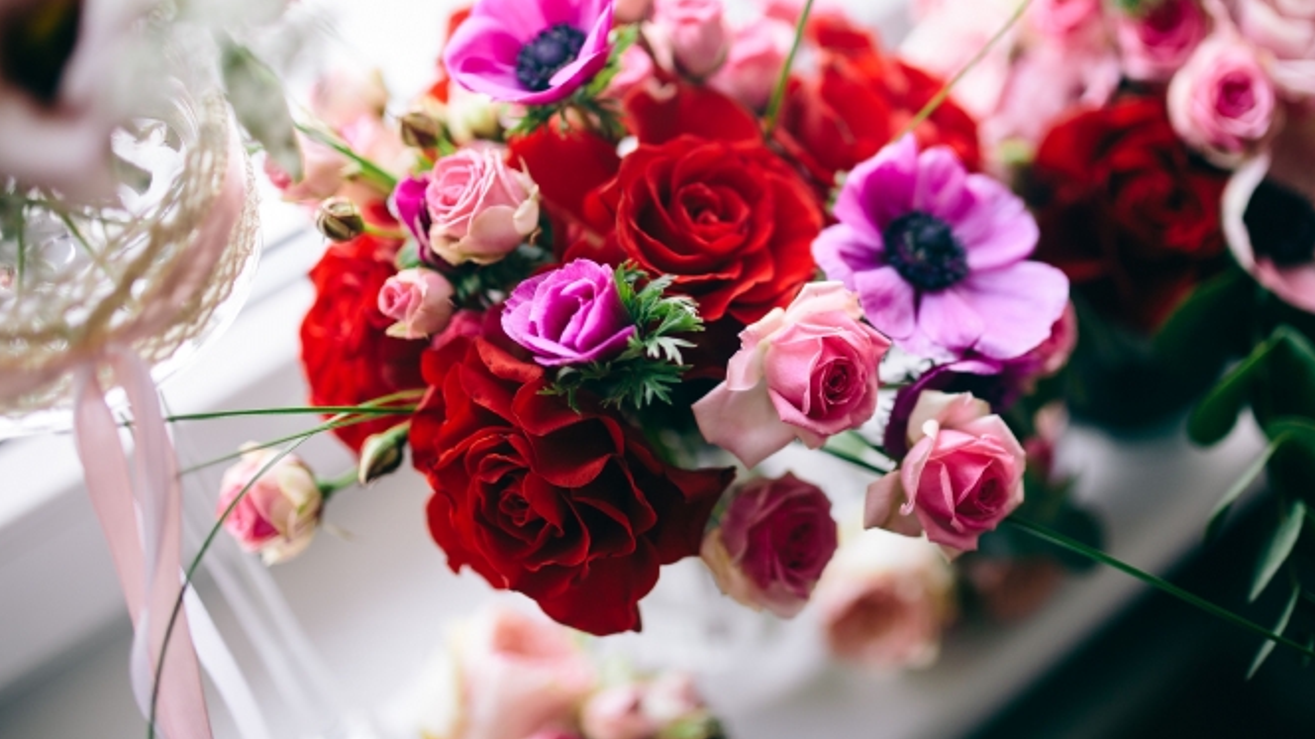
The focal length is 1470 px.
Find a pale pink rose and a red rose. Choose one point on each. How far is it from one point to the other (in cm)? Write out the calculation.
Pale pink rose: at (797, 377), depth ≈ 37.8 cm
Red rose: at (549, 490), depth ≈ 39.7 cm
Difference across the image ≈ 7.4 cm
Depth difference = 39.7 - 37.8 = 1.9 cm
Total distance = √(difference across the image² + depth difference²) = √(7.4² + 1.9²) = 7.6 cm
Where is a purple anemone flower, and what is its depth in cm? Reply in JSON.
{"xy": [941, 256], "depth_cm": 43.8}
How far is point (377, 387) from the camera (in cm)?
43.9
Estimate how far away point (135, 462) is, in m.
0.39
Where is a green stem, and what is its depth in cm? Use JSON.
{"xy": [1181, 593], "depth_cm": 42.5}
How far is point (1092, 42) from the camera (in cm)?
58.7
